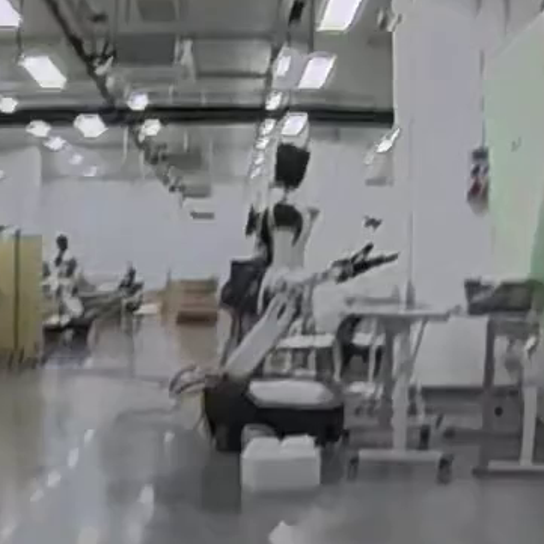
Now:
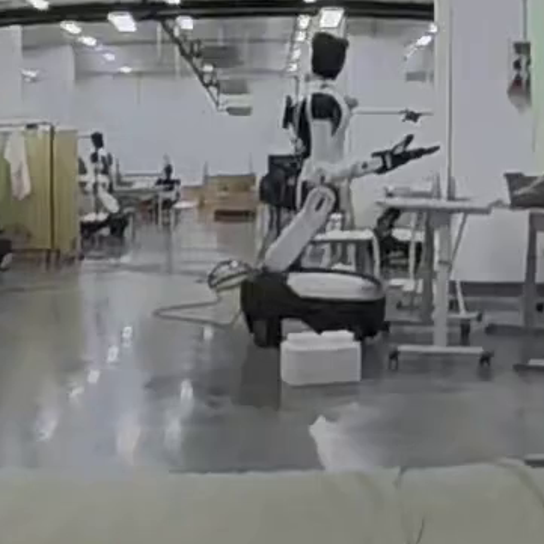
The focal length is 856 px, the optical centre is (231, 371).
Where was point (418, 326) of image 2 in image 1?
[377, 431]
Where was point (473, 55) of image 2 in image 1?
[433, 161]
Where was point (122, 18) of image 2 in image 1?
[89, 122]
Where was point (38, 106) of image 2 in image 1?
[4, 208]
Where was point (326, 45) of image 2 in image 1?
[288, 154]
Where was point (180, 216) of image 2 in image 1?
[142, 320]
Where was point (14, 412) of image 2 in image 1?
out of view
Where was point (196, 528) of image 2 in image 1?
out of view
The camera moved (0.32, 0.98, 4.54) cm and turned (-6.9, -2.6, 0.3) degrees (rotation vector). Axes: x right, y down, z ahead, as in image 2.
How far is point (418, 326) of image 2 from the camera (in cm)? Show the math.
In image 1: (377, 431)
Lens distortion: small
Corrected for the turn = (377, 431) rotated by (6.9, 2.6, -0.3) degrees = (417, 327)
Shift in x = 417 - 418 = -1 px, too small to triangulate
Depth by eye: about 433.2 cm
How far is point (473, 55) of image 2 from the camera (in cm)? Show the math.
In image 1: (433, 161)
Lens distortion: too large to triangulate
Depth by eye: about 551.3 cm
